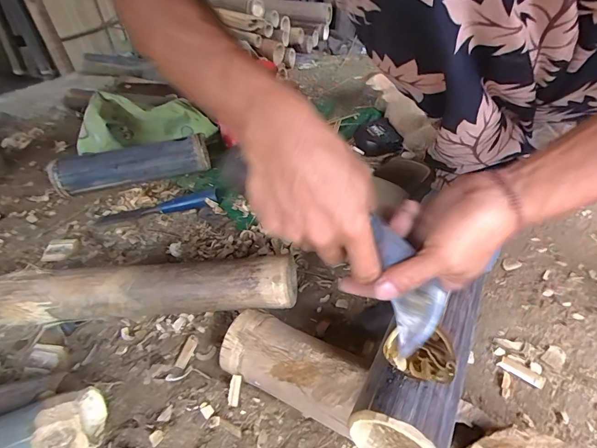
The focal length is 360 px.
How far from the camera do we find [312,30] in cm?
135.1

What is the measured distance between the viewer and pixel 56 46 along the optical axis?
5.097 feet

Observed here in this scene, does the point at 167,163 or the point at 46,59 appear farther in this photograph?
the point at 46,59

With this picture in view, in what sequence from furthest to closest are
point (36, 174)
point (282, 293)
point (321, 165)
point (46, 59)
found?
point (46, 59)
point (36, 174)
point (282, 293)
point (321, 165)

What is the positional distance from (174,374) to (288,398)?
13.5cm

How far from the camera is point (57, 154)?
85.2cm

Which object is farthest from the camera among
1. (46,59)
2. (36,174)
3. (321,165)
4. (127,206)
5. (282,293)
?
(46,59)

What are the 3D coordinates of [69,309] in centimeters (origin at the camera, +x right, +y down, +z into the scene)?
(-26.6, 10.0, 42.4)

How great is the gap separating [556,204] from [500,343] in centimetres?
22.0

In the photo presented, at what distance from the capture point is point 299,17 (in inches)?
51.30

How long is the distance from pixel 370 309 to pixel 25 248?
54.7 cm

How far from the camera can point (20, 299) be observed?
423mm

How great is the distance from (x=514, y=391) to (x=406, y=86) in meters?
0.31

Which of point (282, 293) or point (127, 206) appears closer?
point (282, 293)

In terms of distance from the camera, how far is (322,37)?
140.0 centimetres

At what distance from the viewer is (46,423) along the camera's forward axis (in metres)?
0.28

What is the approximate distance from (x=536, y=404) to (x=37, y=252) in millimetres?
692

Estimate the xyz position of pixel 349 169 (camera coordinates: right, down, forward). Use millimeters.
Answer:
(35, -37, 248)

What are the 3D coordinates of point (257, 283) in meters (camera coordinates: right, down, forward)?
(-0.046, 0.067, 0.407)

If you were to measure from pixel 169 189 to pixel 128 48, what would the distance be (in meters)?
0.98

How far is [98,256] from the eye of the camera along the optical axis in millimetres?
550

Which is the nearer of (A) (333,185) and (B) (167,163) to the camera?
(A) (333,185)

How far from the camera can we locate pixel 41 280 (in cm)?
43.1
